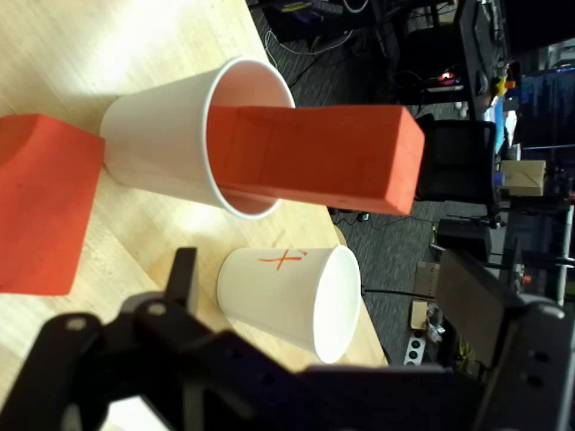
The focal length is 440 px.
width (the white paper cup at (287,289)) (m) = 0.07
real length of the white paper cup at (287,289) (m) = 0.11
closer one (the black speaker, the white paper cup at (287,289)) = white paper cup
